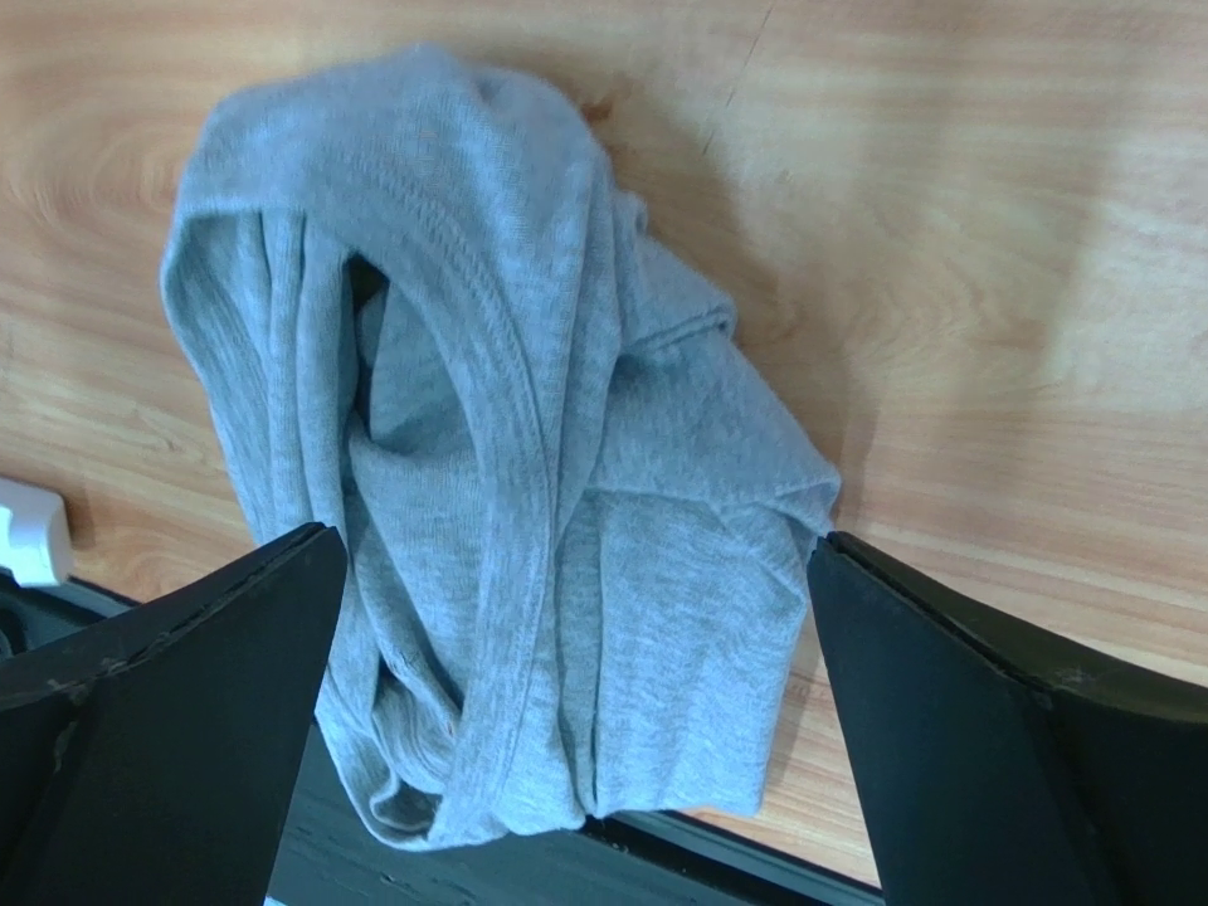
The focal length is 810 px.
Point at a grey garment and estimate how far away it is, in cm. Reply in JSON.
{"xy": [492, 404], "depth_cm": 16.6}
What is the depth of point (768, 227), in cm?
18.6
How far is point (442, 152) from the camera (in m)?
0.16
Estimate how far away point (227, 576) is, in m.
0.11
